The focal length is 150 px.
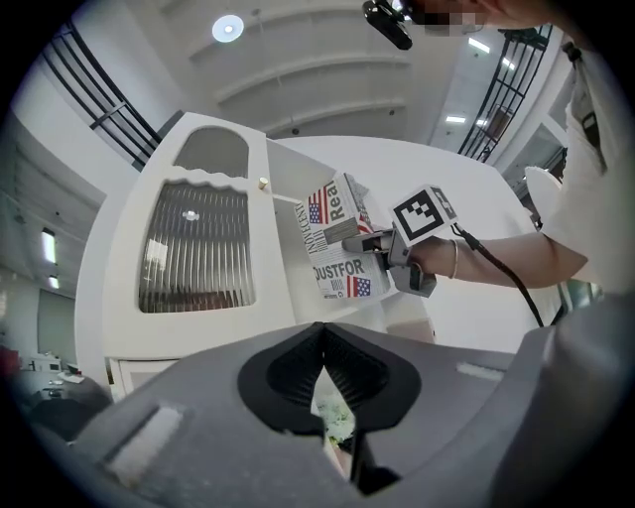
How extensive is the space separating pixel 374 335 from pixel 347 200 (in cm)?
25.7

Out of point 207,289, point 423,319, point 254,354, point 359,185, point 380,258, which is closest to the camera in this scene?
point 254,354

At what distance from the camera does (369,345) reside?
0.071 meters

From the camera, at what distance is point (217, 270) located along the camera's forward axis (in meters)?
0.218

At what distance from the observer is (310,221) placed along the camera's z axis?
0.367 m

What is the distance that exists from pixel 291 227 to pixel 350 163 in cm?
104.0

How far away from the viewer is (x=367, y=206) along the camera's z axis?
90.8cm

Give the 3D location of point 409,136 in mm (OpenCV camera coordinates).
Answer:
(2626, -3374, 3355)

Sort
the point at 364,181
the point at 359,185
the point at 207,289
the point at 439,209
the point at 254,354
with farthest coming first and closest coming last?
the point at 364,181, the point at 359,185, the point at 207,289, the point at 439,209, the point at 254,354

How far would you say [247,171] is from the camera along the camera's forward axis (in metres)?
0.336

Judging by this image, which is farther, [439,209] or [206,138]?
[206,138]

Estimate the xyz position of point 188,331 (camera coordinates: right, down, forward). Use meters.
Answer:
(-0.177, 0.109, 0.149)

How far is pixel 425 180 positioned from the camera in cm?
105.6

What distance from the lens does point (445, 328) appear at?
59.6 centimetres

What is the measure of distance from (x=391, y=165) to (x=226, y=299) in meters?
1.500

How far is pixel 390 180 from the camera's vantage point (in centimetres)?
105.5

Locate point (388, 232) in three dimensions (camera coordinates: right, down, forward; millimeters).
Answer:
(109, -30, 224)

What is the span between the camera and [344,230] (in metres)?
0.308

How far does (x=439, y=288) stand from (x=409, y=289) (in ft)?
2.333

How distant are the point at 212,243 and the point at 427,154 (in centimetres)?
203.3

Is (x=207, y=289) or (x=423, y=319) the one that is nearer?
(x=207, y=289)

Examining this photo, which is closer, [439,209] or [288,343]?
[288,343]

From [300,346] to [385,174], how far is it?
1.349 metres
